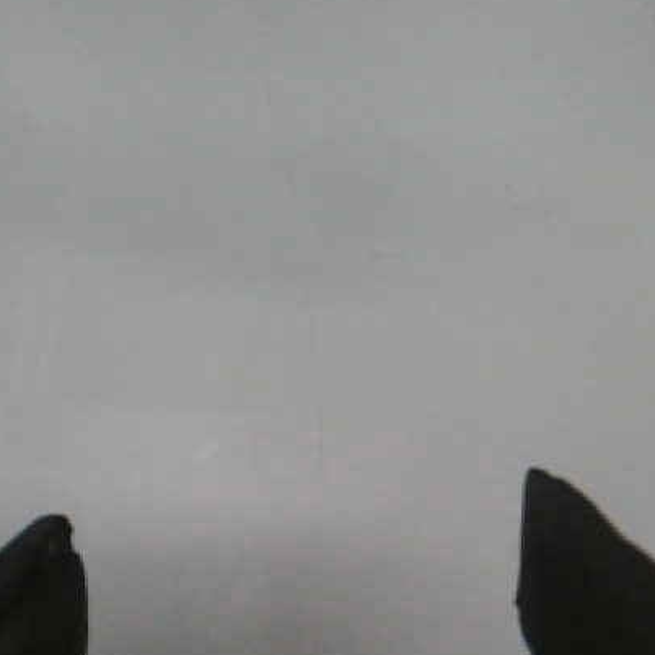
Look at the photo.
how far ahead of the gripper tips is the whiteboard at (297, 220) along its axis
Answer:
200 mm.
In the picture from the camera on the wrist, what's the up/down difference between the whiteboard at (297, 220) and the gripper's direction line?
Answer:
11 mm up.
